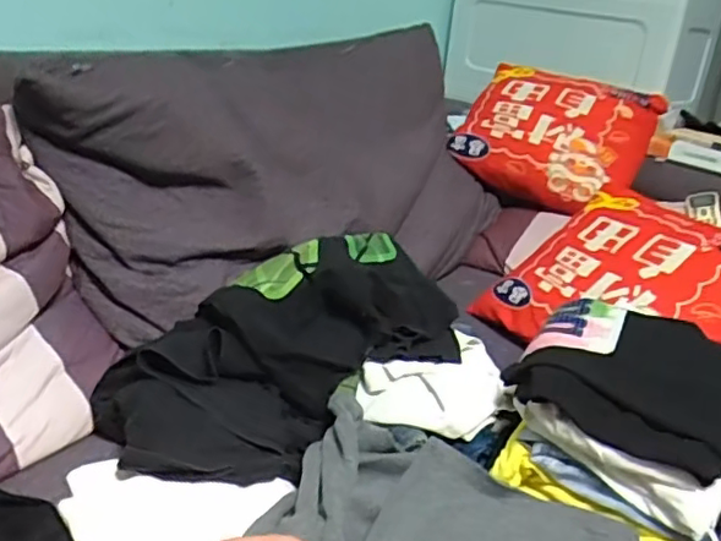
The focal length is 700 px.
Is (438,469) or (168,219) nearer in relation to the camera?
(438,469)

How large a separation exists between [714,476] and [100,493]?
592mm

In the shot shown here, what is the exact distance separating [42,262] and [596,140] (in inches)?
36.62

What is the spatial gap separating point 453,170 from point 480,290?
8.86 inches

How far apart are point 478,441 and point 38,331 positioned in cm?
50.8

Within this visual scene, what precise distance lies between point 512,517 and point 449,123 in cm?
91.1

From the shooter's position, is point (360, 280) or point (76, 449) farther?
point (360, 280)

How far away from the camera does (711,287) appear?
0.933m

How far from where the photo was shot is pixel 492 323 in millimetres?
1057

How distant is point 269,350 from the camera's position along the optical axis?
0.796m

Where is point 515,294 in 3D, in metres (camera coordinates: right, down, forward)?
(0.239, 0.037, 1.072)

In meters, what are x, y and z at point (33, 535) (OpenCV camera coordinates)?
(-0.276, 0.224, 0.601)

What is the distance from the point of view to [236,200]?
92.3cm

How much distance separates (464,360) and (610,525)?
27.4cm

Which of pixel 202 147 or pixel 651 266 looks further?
pixel 651 266

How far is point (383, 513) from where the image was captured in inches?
28.44

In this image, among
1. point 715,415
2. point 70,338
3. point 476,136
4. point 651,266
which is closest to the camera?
point 715,415

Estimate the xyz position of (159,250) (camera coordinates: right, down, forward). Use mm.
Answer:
(-245, -25, 866)

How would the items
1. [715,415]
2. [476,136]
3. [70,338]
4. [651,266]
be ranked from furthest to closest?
1. [476,136]
2. [651,266]
3. [70,338]
4. [715,415]

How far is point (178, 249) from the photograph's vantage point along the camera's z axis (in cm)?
88.9

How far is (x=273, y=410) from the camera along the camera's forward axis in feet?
2.599

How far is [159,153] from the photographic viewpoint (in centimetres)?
85.7

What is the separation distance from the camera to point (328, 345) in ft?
2.746
